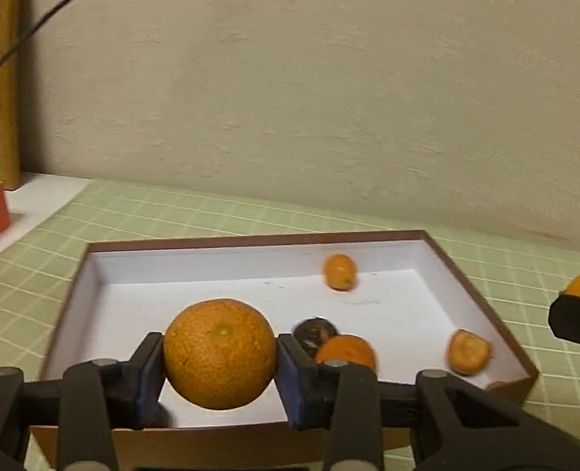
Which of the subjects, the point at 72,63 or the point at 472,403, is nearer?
the point at 472,403

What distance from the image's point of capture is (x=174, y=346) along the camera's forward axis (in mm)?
133

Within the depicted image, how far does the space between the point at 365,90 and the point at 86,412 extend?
1.673ft

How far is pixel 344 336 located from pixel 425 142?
1.049ft

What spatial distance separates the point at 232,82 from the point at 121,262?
0.281 m

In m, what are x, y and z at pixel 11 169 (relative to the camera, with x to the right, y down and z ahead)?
(-0.413, -0.101, 0.580)

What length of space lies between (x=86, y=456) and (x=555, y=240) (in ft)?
2.065

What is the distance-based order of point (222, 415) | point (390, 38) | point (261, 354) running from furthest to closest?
point (390, 38), point (222, 415), point (261, 354)

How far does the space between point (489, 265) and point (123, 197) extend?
0.459 metres

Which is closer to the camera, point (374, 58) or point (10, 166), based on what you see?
point (374, 58)

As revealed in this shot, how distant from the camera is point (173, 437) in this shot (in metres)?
0.221

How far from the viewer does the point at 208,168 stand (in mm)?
606

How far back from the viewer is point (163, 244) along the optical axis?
1.313 feet

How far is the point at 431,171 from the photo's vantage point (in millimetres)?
548

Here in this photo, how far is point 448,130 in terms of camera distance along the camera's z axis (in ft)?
1.709

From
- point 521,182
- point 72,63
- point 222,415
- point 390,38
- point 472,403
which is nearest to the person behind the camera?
point 472,403

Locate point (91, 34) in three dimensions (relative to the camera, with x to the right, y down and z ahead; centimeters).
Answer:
(-27.1, -28.5, 54.7)

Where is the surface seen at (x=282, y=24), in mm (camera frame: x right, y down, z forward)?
(-3, -253, 502)

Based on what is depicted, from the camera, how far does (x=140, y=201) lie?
1.817 feet

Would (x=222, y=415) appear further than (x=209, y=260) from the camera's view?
No

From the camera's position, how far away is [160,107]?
581 millimetres

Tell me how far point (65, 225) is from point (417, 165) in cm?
43.9

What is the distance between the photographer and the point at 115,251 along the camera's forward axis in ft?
1.272
